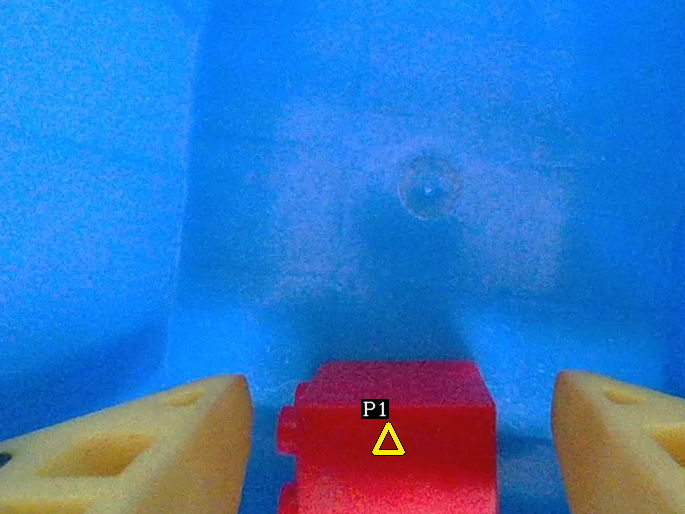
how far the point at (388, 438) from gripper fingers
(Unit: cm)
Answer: 0.9 centimetres
